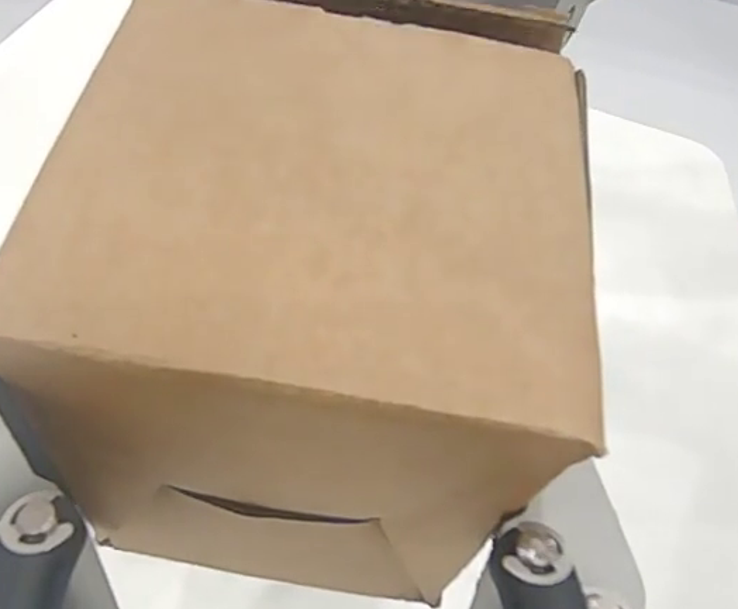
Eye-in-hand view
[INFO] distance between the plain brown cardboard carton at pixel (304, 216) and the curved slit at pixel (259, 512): 4.8 centimeters
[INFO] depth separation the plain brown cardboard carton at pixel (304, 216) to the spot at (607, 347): 33.5 centimeters
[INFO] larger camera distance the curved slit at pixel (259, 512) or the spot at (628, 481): the spot at (628, 481)
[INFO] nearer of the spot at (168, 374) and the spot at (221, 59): the spot at (168, 374)
